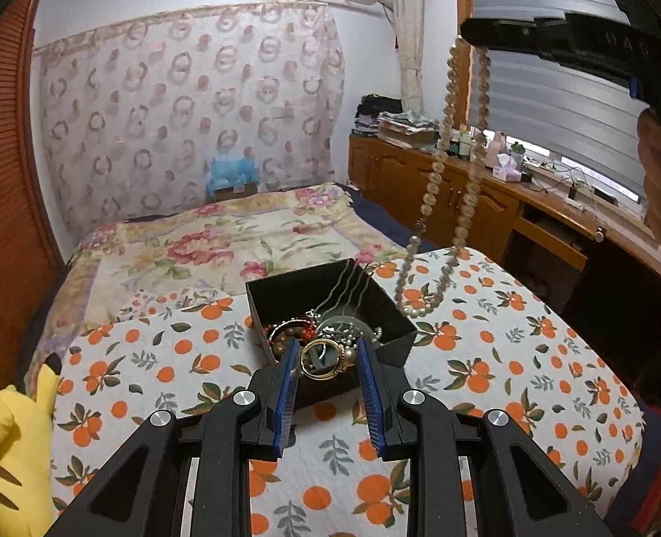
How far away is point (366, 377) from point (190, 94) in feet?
6.847

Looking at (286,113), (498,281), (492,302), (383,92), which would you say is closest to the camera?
(492,302)

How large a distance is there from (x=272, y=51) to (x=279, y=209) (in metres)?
1.315

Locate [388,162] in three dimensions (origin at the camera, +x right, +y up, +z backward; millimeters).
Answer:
(415, 760, -1880)

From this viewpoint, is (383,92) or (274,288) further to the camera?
(383,92)

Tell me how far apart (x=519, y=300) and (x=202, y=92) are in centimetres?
207.1

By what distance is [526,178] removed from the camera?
4.136 feet

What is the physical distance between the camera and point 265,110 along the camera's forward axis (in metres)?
1.783

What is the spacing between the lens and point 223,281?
2.723 feet

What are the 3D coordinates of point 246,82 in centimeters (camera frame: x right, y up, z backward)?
(-59.0, 132.5, -160.7)

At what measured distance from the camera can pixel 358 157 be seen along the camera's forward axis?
2190 mm

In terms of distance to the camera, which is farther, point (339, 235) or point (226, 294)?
point (339, 235)

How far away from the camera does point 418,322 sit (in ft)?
1.070

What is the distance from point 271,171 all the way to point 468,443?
2.182 m

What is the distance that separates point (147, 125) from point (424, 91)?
2.059 metres

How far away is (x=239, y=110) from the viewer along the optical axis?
170.7 centimetres

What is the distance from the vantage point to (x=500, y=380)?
0.251 meters

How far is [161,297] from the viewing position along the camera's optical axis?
2.231ft

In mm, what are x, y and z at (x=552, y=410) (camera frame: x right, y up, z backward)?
(250, -157, -208)

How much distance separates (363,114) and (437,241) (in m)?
1.224

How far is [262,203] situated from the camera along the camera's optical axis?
52.82 inches

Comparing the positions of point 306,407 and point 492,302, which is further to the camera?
point 492,302

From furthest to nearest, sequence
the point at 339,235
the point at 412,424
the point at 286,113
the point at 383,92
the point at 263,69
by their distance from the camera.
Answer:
1. the point at 383,92
2. the point at 286,113
3. the point at 263,69
4. the point at 339,235
5. the point at 412,424
